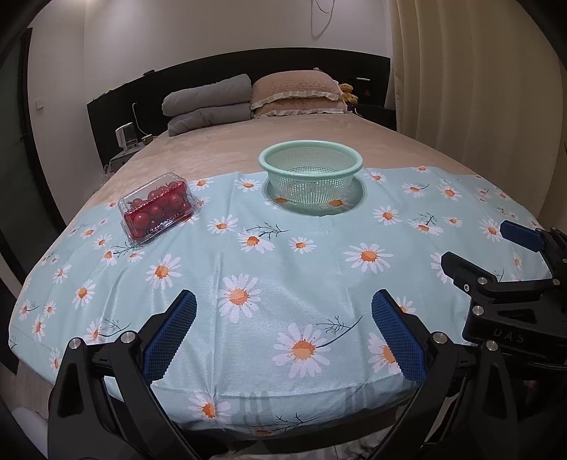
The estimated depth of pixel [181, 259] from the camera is 0.30 metres.
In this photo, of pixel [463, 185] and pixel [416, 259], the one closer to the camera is pixel [416, 259].
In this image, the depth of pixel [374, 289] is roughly 0.25 metres.
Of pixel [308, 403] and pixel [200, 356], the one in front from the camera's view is pixel [308, 403].
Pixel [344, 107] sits 1.35 metres from the camera.
